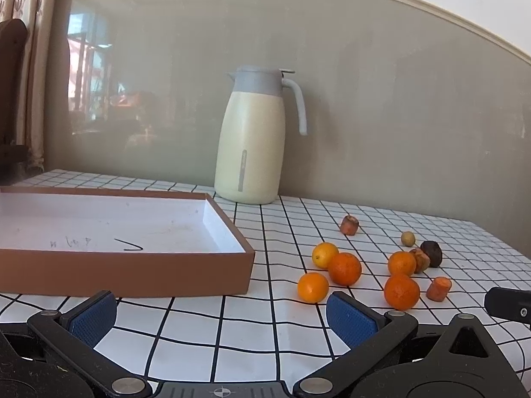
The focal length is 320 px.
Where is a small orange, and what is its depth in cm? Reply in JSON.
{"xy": [314, 287], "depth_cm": 29.9}
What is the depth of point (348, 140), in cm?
70.3
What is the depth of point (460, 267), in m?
0.41
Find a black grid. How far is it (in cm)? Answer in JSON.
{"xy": [206, 332], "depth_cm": 25.1}
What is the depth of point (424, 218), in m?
0.67
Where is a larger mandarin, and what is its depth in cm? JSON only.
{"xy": [401, 291], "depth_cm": 28.8}
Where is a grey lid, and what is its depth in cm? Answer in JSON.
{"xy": [258, 81], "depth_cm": 56.3}
